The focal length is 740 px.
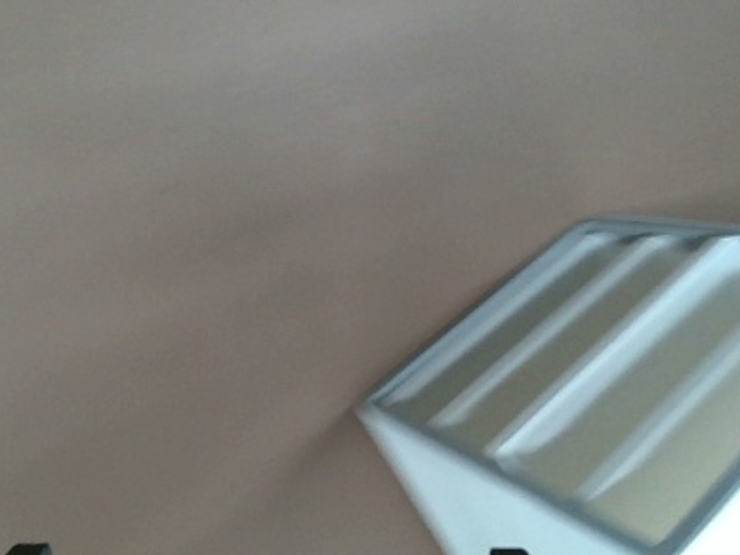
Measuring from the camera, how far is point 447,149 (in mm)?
611

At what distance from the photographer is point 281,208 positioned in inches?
21.29

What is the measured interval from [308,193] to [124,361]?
7.06 inches

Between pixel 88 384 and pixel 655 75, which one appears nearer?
pixel 88 384

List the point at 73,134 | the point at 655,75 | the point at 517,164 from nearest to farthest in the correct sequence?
the point at 73,134, the point at 517,164, the point at 655,75

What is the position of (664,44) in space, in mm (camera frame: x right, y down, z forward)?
(276, -218, 723)

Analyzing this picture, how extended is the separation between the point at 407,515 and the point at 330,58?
385 millimetres

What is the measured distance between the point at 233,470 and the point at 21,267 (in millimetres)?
214

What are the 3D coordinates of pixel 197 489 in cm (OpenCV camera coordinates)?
(-12.9, 15.8, 53.6)

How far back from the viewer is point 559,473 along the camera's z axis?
45.8 centimetres

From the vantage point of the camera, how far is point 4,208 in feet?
1.46

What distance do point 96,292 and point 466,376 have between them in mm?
291

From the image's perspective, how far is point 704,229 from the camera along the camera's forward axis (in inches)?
23.50

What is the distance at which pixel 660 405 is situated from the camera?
0.49m

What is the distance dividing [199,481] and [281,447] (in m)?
0.07

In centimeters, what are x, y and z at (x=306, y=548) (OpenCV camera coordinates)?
(-5.2, 22.1, 59.1)

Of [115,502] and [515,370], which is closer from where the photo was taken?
[115,502]

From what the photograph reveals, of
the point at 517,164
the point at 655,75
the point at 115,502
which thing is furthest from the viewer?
the point at 655,75

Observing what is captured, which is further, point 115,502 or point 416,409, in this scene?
point 416,409

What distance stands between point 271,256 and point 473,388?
17.9cm

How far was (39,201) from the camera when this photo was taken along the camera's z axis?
454 millimetres

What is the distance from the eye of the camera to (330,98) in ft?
1.81

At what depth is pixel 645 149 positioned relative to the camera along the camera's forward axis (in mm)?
730
